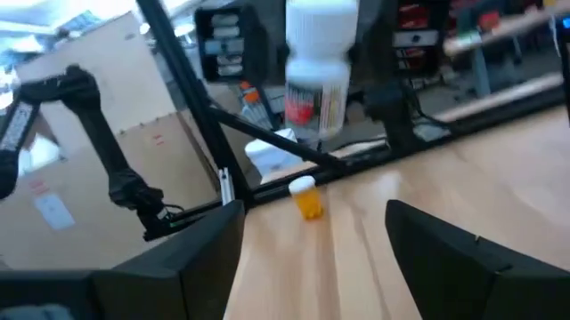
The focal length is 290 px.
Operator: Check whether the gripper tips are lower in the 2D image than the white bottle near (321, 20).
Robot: Yes
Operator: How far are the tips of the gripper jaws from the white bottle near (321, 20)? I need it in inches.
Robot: Roughly 4.0 in
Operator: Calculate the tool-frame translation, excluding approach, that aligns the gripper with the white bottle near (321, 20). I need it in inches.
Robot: 0.3 in right, 2.8 in up
